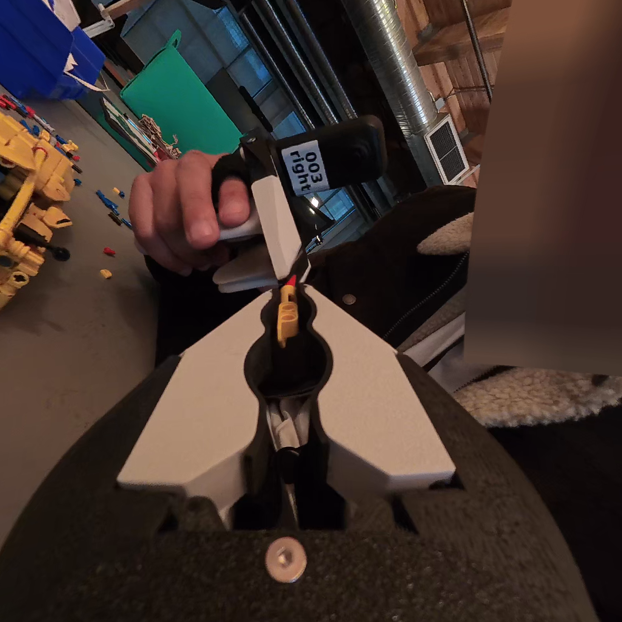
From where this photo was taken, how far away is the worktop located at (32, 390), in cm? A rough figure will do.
16cm
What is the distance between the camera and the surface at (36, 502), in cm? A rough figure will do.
6cm
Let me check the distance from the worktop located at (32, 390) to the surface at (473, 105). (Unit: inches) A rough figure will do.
196in
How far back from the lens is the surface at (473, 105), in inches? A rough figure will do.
161in
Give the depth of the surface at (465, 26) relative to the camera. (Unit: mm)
3364mm
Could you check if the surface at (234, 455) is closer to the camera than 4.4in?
yes
